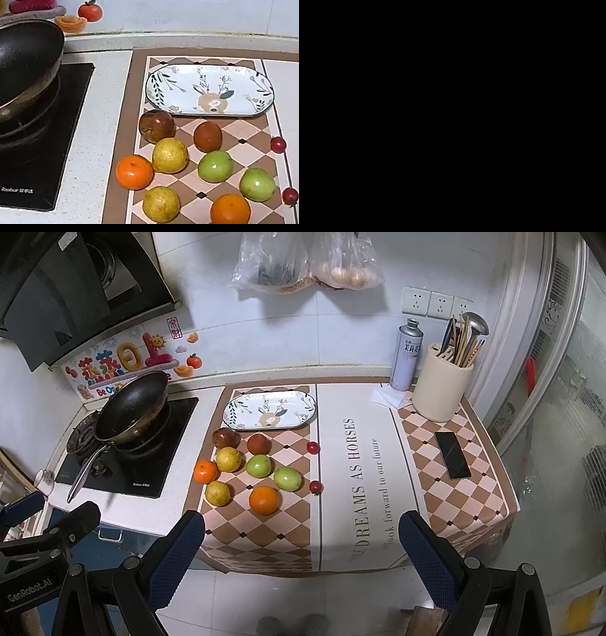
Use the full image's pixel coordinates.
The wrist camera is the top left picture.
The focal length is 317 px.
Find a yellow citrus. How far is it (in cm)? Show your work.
Position in the image: (169, 156)
Edge pixels: (151, 155), (188, 155)
Size in pixels = 188 - 151 = 37 px
Real size ~ 6.3 cm
Depth = focal length * real size / size in pixels = 317 * 6.3 / 37 = 54.0 cm
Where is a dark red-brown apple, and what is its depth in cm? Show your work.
Position in the image: (155, 124)
Edge pixels: (140, 131), (173, 119)
Size in pixels = sqrt((173 - 140)**2 + (131 - 119)**2) = 35 px
Real size ~ 6.6 cm
Depth = focal length * real size / size in pixels = 317 * 6.6 / 35 = 59.8 cm
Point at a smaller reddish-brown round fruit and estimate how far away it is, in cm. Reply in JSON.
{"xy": [208, 135], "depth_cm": 55.9}
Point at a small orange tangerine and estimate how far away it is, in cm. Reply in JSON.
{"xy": [134, 171], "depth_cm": 52.9}
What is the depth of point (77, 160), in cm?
59.9
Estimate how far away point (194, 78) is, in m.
0.71
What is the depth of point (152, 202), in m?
0.49
